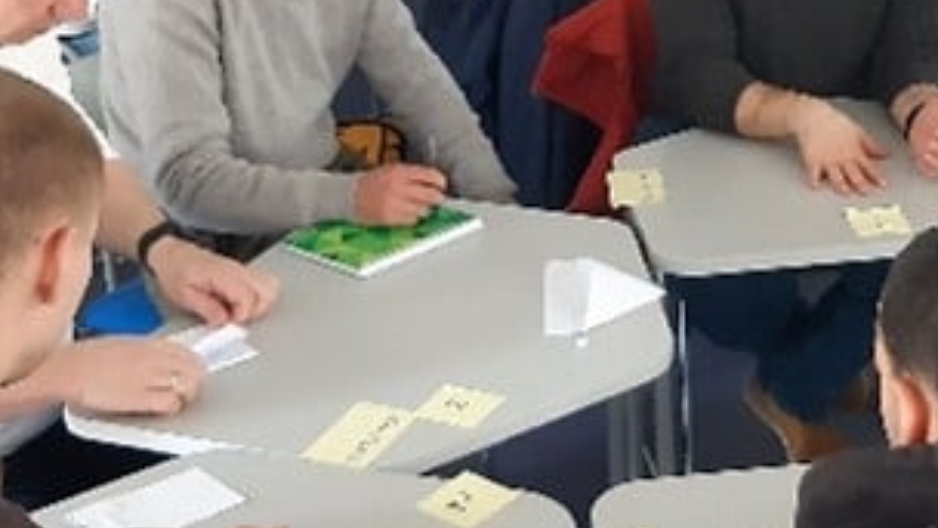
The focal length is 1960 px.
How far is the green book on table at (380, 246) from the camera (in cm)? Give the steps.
Edge pixels: (281, 247), (479, 219)
Real size ≈ 28.5 cm
Apparent size = √((479 − 281)² + (247 − 219)²) = 200 px
Distance from the camera = focal length × real size ÷ apparent size = 1960 × 28.5 ÷ 200 = 279.3 cm
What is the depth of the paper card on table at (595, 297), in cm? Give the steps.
Edge pixels: (543, 294), (663, 294)
Real size ≈ 16.2 cm
Apparent size = 663 − 543 = 120 px
Distance from the camera = focal length × real size ÷ apparent size = 1960 × 16.2 ÷ 120 = 264.6 cm
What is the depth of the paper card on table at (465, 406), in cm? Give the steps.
Edge pixels: (415, 414), (505, 398)
Real size ≈ 11.0 cm
Apparent size = √((505 − 415)² + (414 − 398)²) = 91 px
Distance from the camera = focal length × real size ÷ apparent size = 1960 × 11.0 ÷ 91 = 236.9 cm
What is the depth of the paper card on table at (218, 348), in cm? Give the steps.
Edge pixels: (170, 338), (256, 353)
Real size ≈ 11.0 cm
Apparent size = √((256 − 170)² + (353 − 338)²) = 87 px
Distance from the camera = focal length × real size ÷ apparent size = 1960 × 11.0 ÷ 87 = 247.8 cm
